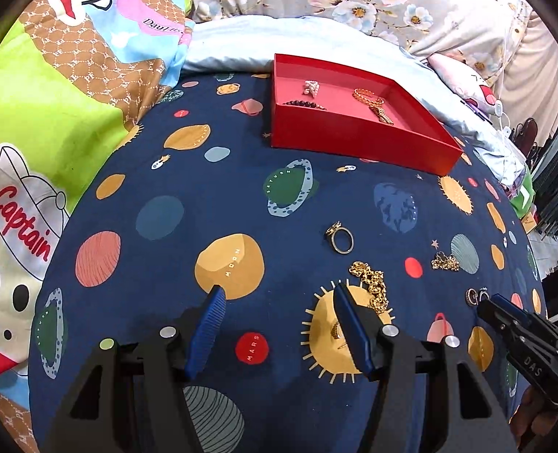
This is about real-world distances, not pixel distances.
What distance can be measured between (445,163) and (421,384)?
0.250 m

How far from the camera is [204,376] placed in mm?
102

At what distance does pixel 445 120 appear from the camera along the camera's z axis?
385 millimetres

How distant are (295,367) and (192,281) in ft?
0.273

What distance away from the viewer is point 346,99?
1.061 ft

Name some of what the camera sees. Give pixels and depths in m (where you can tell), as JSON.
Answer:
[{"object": "red tray", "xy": [351, 138], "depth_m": 0.203}, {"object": "bright cartoon blanket", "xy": [41, 120]}, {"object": "gold chain", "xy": [373, 283]}, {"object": "gold ring", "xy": [340, 238]}]

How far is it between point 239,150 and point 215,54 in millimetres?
278

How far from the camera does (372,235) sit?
170 mm

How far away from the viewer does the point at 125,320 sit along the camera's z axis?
0.109 m

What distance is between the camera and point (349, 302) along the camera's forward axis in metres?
0.097

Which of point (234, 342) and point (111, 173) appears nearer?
point (234, 342)

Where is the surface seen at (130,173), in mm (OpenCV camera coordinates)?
(-144, -52, 179)

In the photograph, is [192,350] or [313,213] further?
[313,213]

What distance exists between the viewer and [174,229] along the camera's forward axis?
0.151m

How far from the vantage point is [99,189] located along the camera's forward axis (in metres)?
0.164

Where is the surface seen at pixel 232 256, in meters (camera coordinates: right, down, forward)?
(-0.031, 0.020, 0.146)

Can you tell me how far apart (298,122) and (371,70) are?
383mm

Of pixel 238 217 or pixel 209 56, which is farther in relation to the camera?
pixel 209 56
